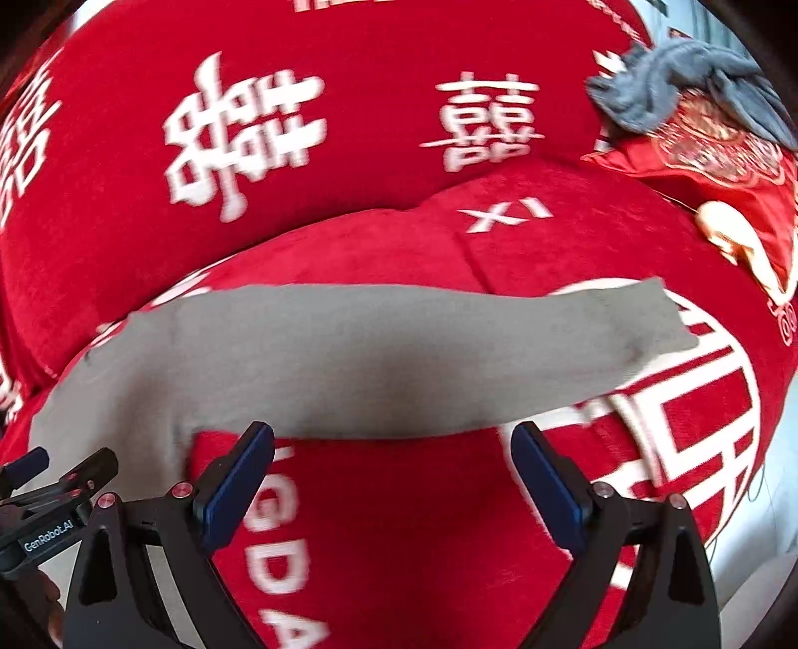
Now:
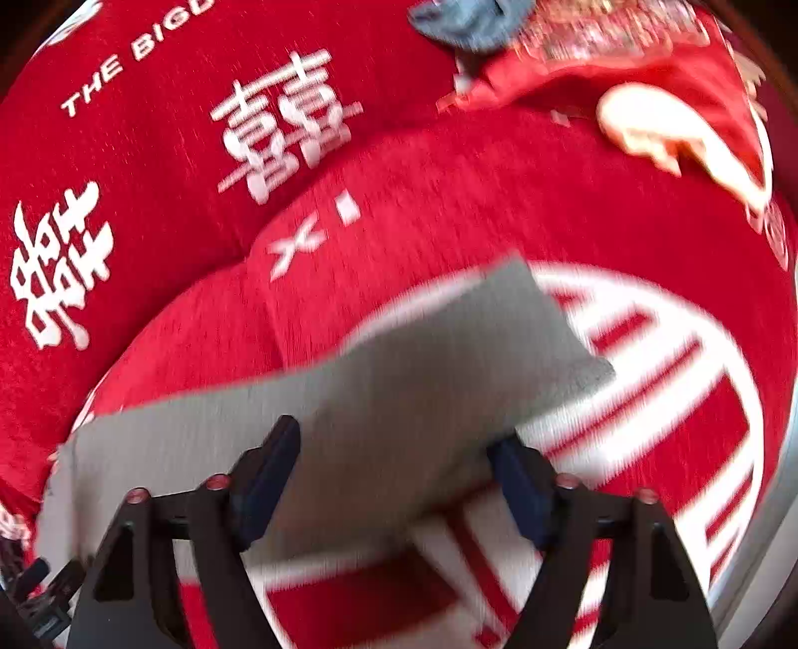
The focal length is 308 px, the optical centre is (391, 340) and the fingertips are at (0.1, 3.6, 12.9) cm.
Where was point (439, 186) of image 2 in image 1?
[600, 218]
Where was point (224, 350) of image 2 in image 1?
[438, 266]
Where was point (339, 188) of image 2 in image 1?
[525, 188]
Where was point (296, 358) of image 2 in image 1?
[508, 291]
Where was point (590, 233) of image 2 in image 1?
[686, 282]
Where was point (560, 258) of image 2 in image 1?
[674, 288]
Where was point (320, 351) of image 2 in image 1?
[532, 292]
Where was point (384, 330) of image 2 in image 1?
[597, 291]
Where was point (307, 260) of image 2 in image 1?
[507, 230]
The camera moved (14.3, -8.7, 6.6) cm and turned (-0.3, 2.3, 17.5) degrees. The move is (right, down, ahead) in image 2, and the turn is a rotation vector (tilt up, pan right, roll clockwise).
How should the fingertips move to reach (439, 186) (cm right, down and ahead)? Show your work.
Same point in image 1: (600, 218)
Lens distortion: too large to triangulate
Estimated depth ≈ 21.2 cm
Right of the camera ≈ 3.7 cm
Down from the camera ≈ -11.7 cm
From the fingertips = (right, down, depth) - fingertips = (3.7, -11.7, 21.2) - (0.1, 3.6, 12.9) = (3.6, -15.3, 8.3) cm
Would closing now pinch that exact spot? no
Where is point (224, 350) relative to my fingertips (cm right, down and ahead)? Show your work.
Same point in image 1: (438, 266)
Lens distortion: too large to triangulate
Estimated depth ≈ 21.9 cm
Right of the camera ≈ -13.3 cm
Down from the camera ≈ 0.8 cm
From the fingertips = (right, down, depth) - fingertips = (-13.3, 0.8, 21.9) - (0.1, 3.6, 12.9) = (-13.4, -2.8, 9.0) cm
Would closing now pinch that exact spot? no
